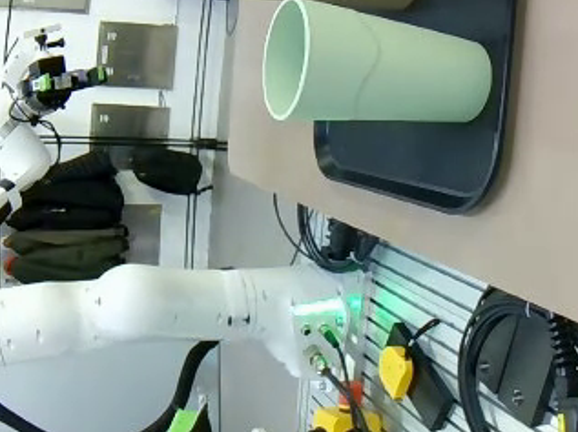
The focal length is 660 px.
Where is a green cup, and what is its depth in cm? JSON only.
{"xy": [376, 72], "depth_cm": 44.2}
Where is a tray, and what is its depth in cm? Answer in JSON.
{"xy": [456, 144], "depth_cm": 53.8}
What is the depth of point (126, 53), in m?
3.823
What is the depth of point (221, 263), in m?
4.242
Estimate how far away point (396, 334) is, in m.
0.874
